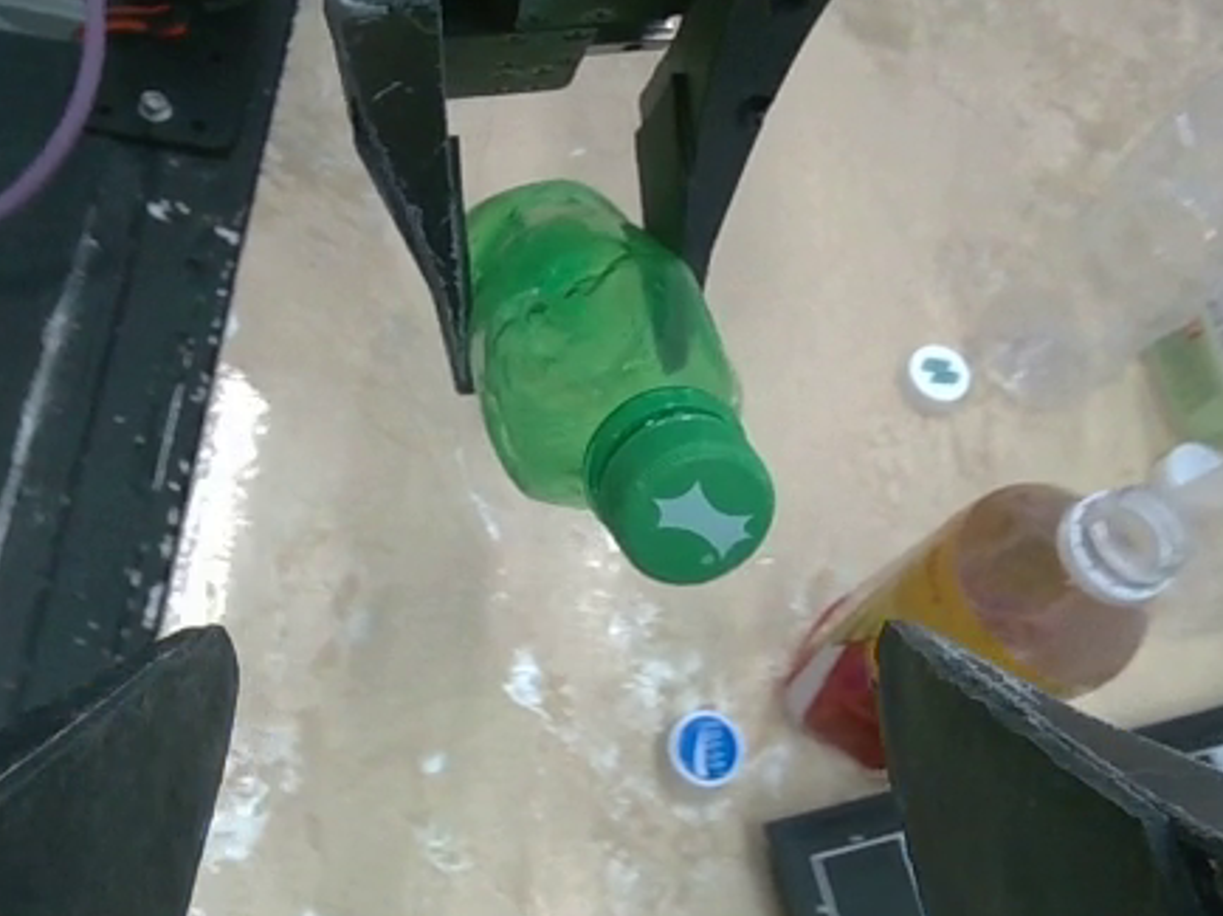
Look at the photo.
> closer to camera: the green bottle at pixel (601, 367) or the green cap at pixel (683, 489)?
the green cap
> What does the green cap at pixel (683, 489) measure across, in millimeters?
about 28 millimeters
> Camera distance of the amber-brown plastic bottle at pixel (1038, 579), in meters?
about 0.31 meters
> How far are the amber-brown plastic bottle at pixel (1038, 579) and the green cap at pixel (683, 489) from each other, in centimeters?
about 16 centimeters
